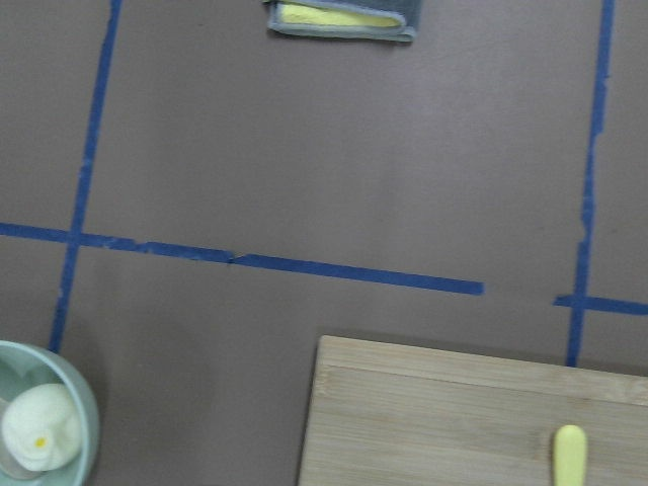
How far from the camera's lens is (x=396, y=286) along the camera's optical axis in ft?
1.183

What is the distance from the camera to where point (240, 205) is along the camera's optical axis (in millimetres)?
370

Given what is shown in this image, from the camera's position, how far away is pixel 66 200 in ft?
1.230

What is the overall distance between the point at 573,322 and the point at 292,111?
27.1 centimetres

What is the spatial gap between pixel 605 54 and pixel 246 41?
28.8 cm

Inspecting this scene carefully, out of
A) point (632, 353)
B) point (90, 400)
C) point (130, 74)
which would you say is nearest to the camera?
point (90, 400)

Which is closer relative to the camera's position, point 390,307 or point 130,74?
point 390,307

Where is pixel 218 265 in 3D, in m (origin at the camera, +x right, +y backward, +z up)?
(-0.084, -0.367, -0.019)

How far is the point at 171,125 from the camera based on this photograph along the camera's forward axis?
1.239 ft

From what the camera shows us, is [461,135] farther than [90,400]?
Yes

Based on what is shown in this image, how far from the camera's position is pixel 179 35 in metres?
0.384

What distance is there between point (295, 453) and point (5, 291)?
10.28 inches

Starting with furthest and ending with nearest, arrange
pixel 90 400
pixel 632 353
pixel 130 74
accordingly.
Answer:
pixel 130 74
pixel 632 353
pixel 90 400

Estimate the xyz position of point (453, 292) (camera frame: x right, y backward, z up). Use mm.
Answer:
(98, -359, -39)

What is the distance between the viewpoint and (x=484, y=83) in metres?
0.372

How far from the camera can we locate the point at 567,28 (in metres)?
0.373

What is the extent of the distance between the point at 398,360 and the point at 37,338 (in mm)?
280

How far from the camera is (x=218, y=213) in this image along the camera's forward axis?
0.370 m

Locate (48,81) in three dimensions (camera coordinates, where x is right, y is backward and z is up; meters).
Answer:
(-0.228, -0.384, 0.132)

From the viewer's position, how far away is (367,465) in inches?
13.11

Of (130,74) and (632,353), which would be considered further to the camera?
(130,74)

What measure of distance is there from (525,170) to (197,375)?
299 millimetres

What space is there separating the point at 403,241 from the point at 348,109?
0.114 m
